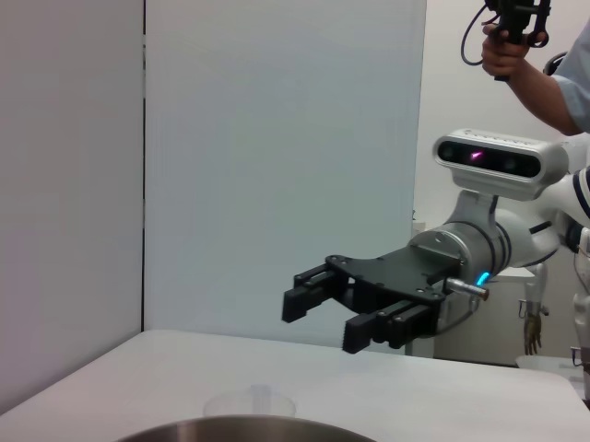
the surface at 124,210 to the surface at 109,148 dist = 10 cm
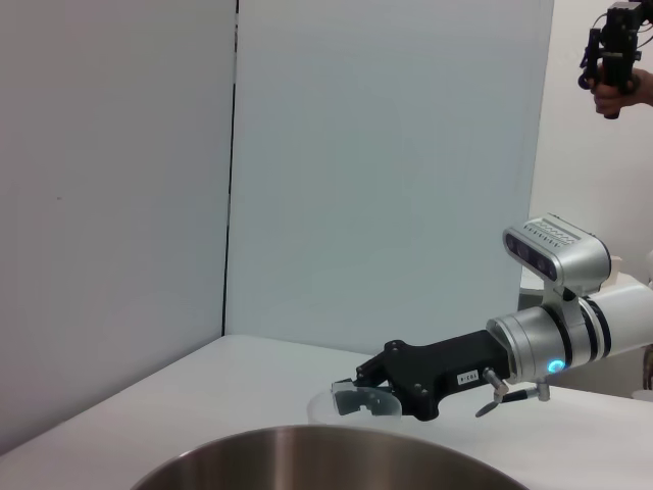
the surface at 87,421 to the surface at 553,93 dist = 227 cm
